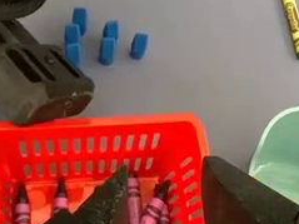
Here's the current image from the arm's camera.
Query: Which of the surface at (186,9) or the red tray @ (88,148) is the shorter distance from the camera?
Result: red tray @ (88,148)
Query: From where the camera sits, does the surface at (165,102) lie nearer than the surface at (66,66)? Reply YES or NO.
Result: NO
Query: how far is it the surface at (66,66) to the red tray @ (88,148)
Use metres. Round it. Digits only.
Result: 0.04
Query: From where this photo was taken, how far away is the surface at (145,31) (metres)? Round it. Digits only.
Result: 0.30
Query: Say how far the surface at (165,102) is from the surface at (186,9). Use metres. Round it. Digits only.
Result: 0.08
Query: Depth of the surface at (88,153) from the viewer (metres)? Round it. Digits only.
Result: 0.22
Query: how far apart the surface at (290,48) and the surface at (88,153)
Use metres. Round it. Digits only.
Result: 0.18
